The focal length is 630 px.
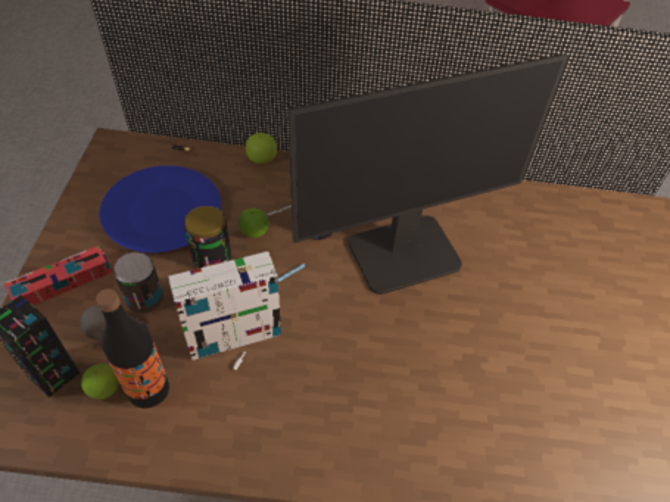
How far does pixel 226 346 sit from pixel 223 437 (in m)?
0.18

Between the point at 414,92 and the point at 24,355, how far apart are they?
30.37 inches

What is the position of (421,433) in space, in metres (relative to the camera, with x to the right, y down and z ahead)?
(0.159, 0.335, 1.143)

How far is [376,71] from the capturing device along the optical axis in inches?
62.43

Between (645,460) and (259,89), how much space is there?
1240 millimetres

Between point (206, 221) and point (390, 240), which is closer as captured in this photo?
point (206, 221)

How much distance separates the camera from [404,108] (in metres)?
1.06

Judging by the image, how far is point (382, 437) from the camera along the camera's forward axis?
113.6 centimetres

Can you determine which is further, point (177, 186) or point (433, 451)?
point (177, 186)

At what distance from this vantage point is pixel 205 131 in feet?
5.96

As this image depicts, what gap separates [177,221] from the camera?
1.44 meters

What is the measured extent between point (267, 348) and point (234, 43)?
2.561ft

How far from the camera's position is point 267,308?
1178 millimetres

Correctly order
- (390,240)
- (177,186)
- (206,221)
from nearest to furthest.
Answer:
(206,221) < (390,240) < (177,186)

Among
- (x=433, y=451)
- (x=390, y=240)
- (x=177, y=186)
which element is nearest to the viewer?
(x=433, y=451)

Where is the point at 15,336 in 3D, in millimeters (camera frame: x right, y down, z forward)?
(-506, 136, 1028)

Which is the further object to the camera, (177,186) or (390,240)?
(177,186)

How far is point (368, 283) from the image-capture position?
134.2 cm

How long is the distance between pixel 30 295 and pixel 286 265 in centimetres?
50.6

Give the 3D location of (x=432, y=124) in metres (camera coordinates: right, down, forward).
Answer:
(0.171, -0.222, 1.116)

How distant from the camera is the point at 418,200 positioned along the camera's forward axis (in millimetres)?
1269

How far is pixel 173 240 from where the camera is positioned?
4.576 ft

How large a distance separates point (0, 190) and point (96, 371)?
4.869 feet
